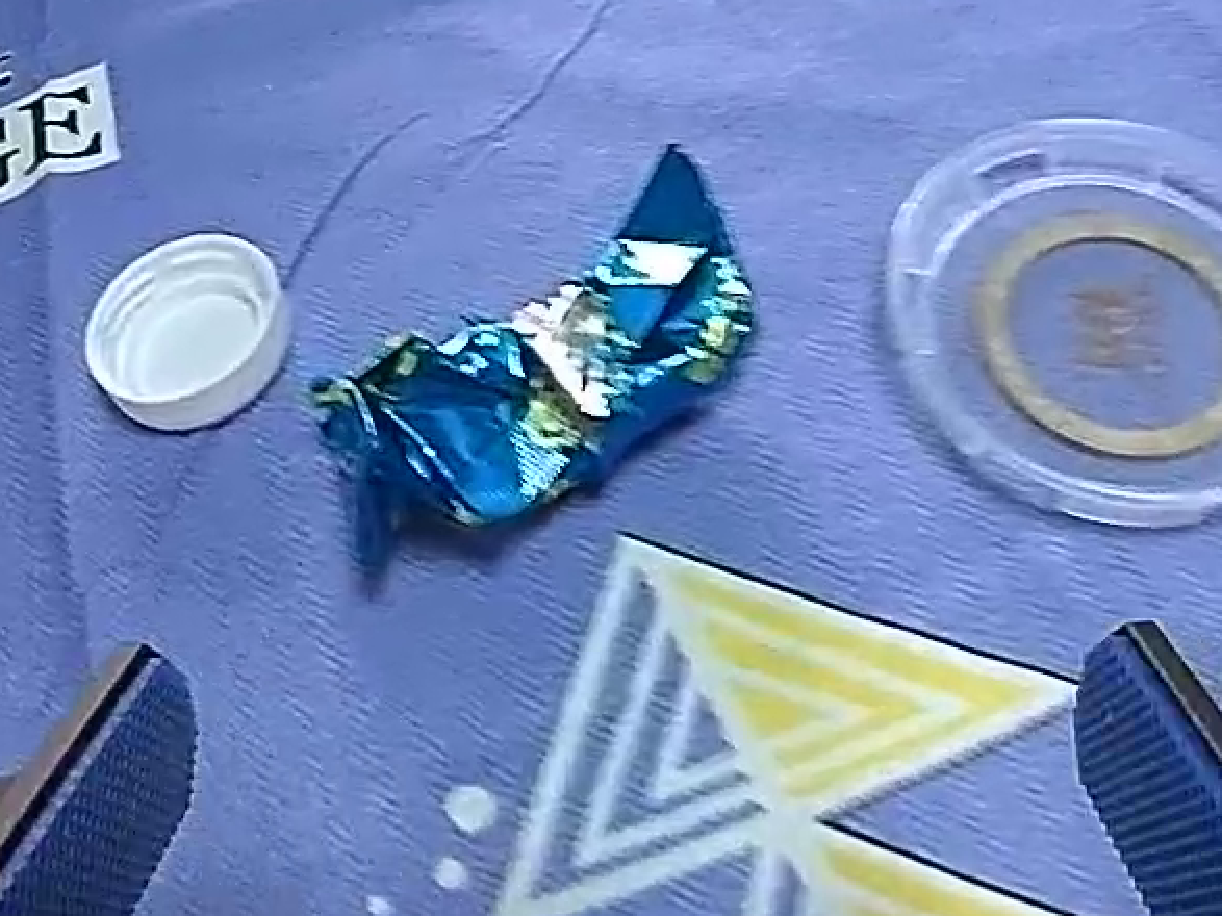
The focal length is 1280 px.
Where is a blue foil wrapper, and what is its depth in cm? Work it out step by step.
Position in the image: (513, 413)
Edges: (350, 502), (733, 251)
Size in the image = √((733 - 350)² + (502 - 251)²) = 458 px
Actual size ≈ 7.7 cm
Distance = focal length × actual size / size in the image = 1280 × 7.7 / 458 = 21.5 cm
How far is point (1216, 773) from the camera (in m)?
0.090
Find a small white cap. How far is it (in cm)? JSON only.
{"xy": [190, 327], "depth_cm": 23.6}
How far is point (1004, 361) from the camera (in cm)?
22.7
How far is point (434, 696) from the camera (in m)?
0.196
